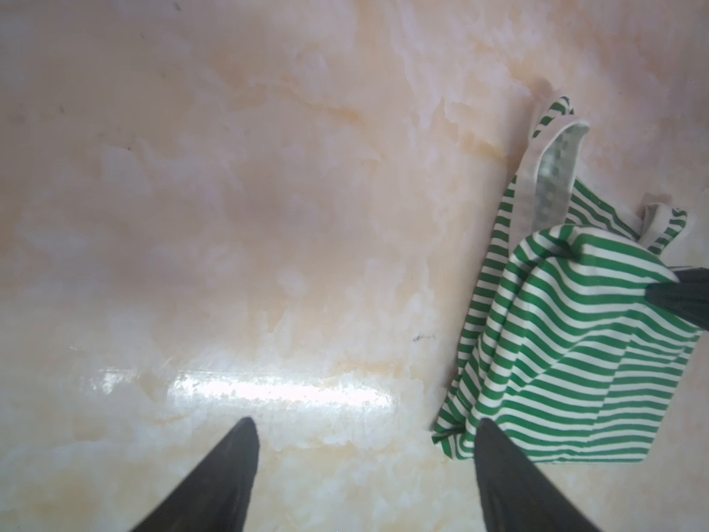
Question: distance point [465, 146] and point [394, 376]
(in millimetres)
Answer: It comes to 140 millimetres.

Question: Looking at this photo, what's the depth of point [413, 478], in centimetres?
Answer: 20 centimetres or so.

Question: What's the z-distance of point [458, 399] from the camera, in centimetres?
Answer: About 18 centimetres.

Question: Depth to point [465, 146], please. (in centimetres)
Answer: It's roughly 18 centimetres from the lens.

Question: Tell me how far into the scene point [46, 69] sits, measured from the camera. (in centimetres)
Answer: Point [46, 69] sits about 11 centimetres away.

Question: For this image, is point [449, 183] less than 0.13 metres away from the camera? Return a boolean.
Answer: false

